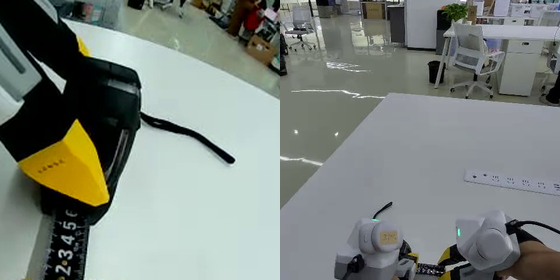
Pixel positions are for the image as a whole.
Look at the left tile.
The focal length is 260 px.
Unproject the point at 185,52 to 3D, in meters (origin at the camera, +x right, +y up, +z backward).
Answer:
(0.522, 0.925, -2.730)

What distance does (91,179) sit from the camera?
125 mm

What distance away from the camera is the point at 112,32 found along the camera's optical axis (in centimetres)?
42.8

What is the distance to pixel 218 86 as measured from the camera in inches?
16.59

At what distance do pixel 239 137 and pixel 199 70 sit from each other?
16.0 centimetres

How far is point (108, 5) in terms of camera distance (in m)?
0.83

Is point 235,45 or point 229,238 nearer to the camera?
point 229,238

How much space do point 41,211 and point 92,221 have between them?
0.04 metres

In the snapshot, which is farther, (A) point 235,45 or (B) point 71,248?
(A) point 235,45

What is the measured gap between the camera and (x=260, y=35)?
427.1cm

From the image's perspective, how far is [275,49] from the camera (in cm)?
401.4

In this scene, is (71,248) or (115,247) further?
(115,247)

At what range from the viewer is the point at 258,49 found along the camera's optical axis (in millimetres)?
4022

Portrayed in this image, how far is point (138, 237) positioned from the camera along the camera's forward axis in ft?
0.57

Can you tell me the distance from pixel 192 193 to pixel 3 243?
15.6cm

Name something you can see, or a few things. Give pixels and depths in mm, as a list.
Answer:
- case (101, 120): 127 mm
- blade (66, 255): 122 mm

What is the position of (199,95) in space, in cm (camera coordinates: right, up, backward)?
(8.7, 6.3, -36.6)

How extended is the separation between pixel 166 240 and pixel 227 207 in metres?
0.08
